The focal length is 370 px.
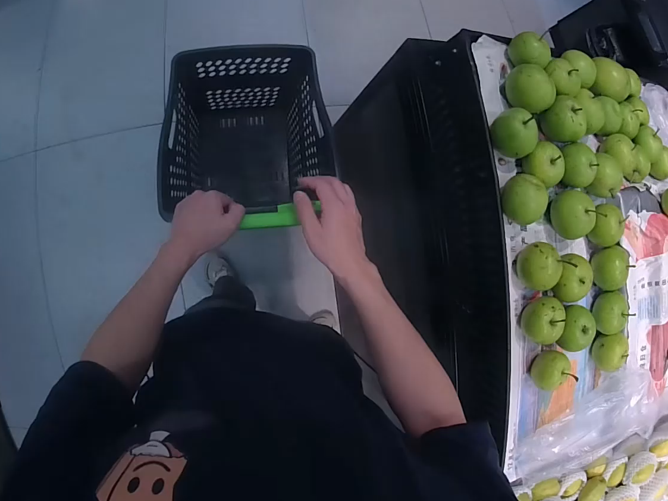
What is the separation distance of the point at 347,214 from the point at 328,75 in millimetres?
1162

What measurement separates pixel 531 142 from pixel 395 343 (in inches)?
12.92

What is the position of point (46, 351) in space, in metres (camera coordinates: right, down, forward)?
(-1.129, 0.411, 1.085)

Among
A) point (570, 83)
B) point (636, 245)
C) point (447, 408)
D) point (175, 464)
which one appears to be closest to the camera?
point (175, 464)

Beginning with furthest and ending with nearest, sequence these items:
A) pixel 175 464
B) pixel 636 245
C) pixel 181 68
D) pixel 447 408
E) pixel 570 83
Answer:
pixel 181 68
pixel 636 245
pixel 570 83
pixel 447 408
pixel 175 464

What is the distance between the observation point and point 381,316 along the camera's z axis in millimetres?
429

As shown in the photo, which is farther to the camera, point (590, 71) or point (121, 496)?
point (590, 71)

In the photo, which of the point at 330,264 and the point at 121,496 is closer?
the point at 121,496

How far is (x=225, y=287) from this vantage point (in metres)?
1.258

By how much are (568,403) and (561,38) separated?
2.127 meters

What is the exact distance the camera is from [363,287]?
44.6 centimetres

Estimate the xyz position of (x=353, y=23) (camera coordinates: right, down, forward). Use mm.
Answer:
(93, -1022, 1434)

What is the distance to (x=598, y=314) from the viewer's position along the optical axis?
0.520m

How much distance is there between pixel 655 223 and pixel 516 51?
0.433m

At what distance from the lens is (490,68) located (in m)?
0.486

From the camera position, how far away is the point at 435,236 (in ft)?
2.078

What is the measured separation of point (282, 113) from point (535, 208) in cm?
99.6

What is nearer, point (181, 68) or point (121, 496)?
point (121, 496)

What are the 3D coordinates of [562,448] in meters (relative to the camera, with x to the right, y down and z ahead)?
(0.401, 0.348, 0.484)

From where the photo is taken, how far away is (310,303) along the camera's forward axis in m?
1.416

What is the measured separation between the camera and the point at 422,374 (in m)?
0.384

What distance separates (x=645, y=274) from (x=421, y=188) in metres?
0.492

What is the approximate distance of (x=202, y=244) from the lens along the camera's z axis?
45.4 centimetres
